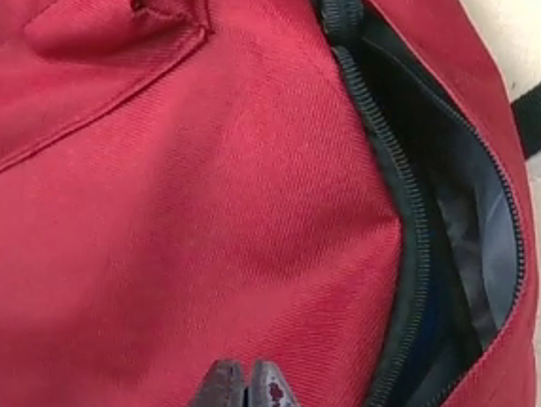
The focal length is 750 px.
Operator: Estimate the distance that separates the zip at (398, 211) and the point at (152, 23). A rough figure will do. Reply in plain English.
Robot: roughly 9 cm
Operator: Measure how far the point at (320, 347) and the point at (286, 135) are from each other. A rough figure will do. Reply in plain English.
Robot: It's about 6 cm.
Operator: Quick check: how far is the point at (407, 226) from the point at (434, 23)? A rough figure will do. Reply in plain English.
Robot: 8 cm
Operator: Find the distance between the point at (154, 84) and the point at (256, 184). A rough figure will do. Reply in plain English.
Robot: Close to 5 cm.
Operator: The point at (434, 23) or the point at (286, 135), farther from camera? Reply in plain English.
Robot: The point at (434, 23), by depth.
Operator: Give me the range from the camera to the zip at (398, 211). A rough figure will do. Reply in plain English.
Robot: Its depth is about 20 cm.
